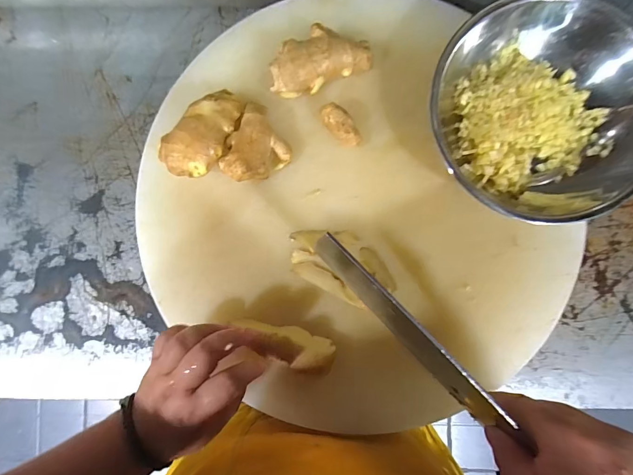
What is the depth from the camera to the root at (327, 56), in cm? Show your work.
Opposite edges: (270, 89), (369, 46)
Actual size across the view ≈ 9.9 cm
Size in pixels = √((369 - 270)² + (89 - 46)²) = 108 px
Focal length ≈ 360 px
Depth = focal length · actual size / size in pixels = 360 · 9.9 / 108 = 33.0 cm
